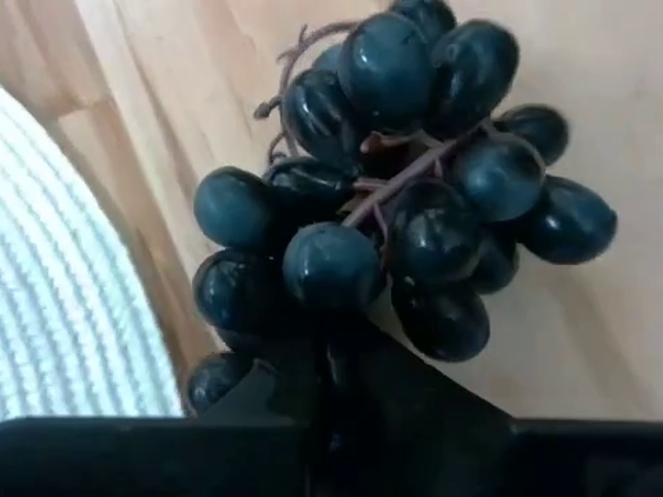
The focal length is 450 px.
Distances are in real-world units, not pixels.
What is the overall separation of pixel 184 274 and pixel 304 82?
0.062 m

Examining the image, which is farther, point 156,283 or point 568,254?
point 156,283

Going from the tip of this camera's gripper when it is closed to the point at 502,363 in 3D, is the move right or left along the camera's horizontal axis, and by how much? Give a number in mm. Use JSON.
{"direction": "right", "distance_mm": 45}

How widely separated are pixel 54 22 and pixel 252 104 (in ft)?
0.238

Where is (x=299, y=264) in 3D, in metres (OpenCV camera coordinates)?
(-0.007, 0.003, 0.090)

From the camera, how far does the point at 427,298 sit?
9.7 cm

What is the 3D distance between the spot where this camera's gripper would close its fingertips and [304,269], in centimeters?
2.7

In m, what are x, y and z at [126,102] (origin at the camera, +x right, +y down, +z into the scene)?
(-0.064, -0.045, 0.134)

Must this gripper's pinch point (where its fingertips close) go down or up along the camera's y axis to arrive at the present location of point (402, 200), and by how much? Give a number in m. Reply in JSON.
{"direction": "up", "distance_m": 0.030}

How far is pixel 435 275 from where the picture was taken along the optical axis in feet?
0.304

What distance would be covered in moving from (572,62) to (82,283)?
16.2 centimetres

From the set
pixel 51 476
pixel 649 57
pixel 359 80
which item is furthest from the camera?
pixel 649 57

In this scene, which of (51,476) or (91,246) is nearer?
(51,476)

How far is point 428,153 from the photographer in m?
0.101

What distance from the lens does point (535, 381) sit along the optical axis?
12.4 cm

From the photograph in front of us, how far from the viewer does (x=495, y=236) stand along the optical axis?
10.4 centimetres

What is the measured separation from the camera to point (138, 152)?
0.429 feet

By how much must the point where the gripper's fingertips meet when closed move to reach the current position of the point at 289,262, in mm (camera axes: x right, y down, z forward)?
(-10, -17, -18)

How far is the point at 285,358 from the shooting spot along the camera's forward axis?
7.7 centimetres

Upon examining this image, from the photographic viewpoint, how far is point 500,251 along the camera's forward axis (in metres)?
0.104

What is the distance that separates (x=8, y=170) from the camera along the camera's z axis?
12.5 centimetres

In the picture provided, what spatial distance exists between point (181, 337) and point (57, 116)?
0.262ft

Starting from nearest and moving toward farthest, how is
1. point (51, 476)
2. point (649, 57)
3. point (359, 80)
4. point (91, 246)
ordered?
1. point (51, 476)
2. point (359, 80)
3. point (91, 246)
4. point (649, 57)

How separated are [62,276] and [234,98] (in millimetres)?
73

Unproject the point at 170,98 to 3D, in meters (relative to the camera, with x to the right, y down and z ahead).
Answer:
(-0.050, -0.046, 0.135)

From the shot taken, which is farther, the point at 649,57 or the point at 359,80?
the point at 649,57

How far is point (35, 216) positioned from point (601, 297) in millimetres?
163
